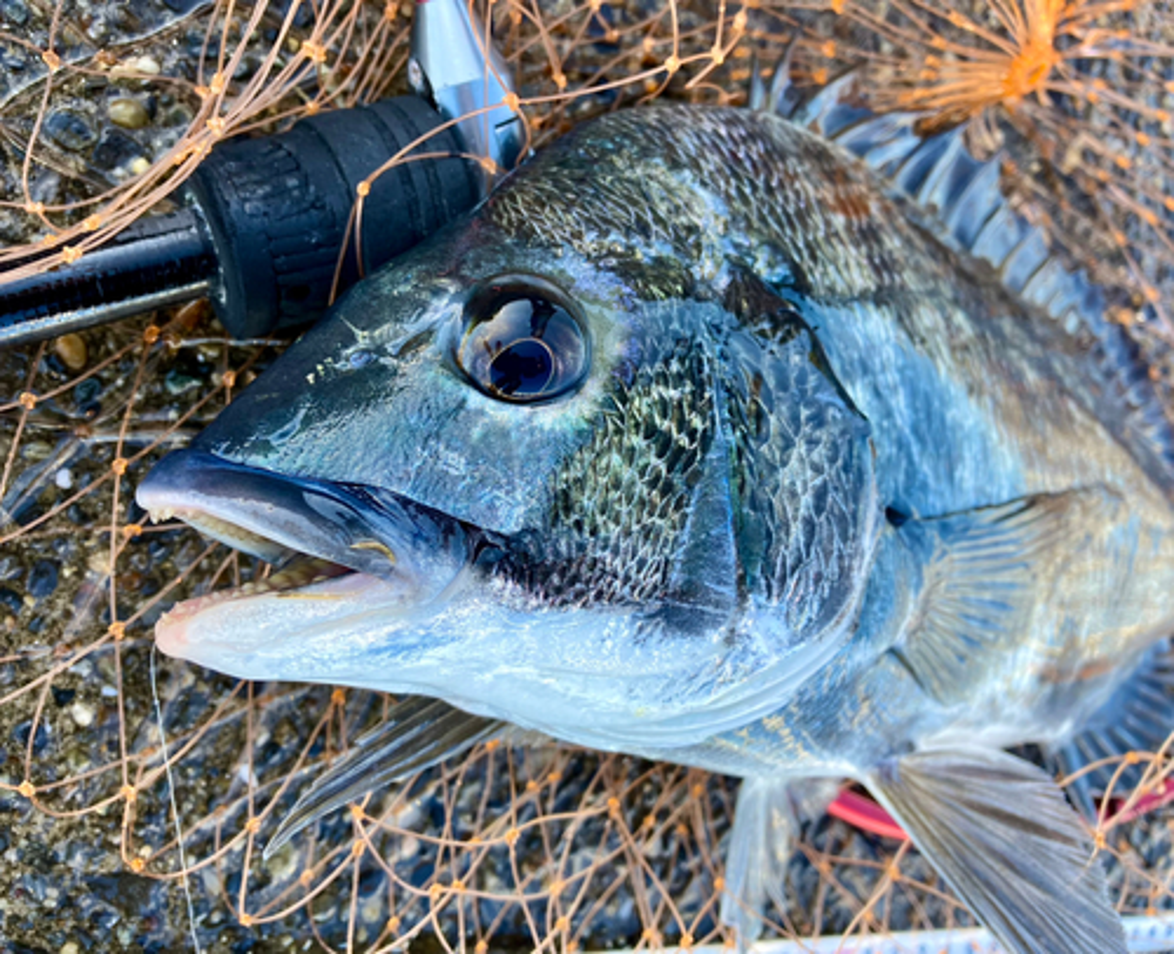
Depth of the black foam grip located at (x=315, y=203) from the viewer? Measure in meters. Digits only. -> 0.199
How far does pixel (x=602, y=217) lie from the point of view of this shot? Measure in meters. Digits only. -> 0.190
Checking: how far is pixel (x=559, y=818) from my camera right now? Measure in meters. Digits only. -> 0.258
the camera and pixel (x=637, y=586) less than 0.08 m apart? -> no
If I'm looking through this camera, how far away is pixel (x=759, y=278)? Measure in meters. Digits only. -> 0.202
Q: distance between the black foam grip located at (x=315, y=203) and pixel (x=602, y=217)? Measure in meters. Digits only. -> 0.046
